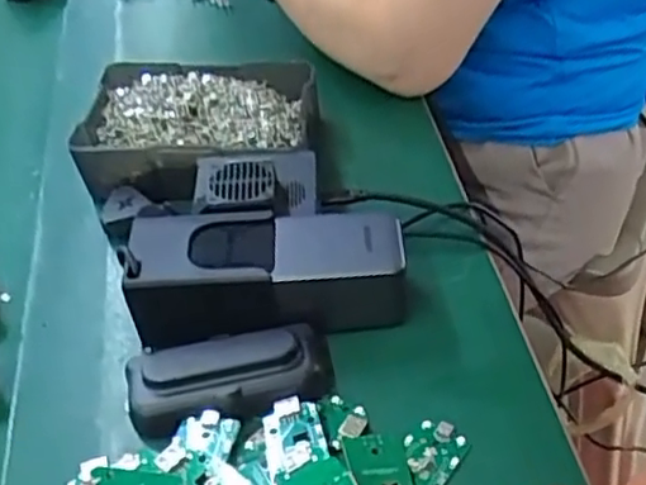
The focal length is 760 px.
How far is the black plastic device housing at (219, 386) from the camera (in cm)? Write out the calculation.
Edges: (128, 401), (330, 359)
Actual span: about 11.5 cm
Apparent span = sqrt((330 - 128)^2 + (401 - 359)^2) = 206 px
Distance = focal length * actual span / apparent span = 760 * 11.5 / 206 = 42.4 cm
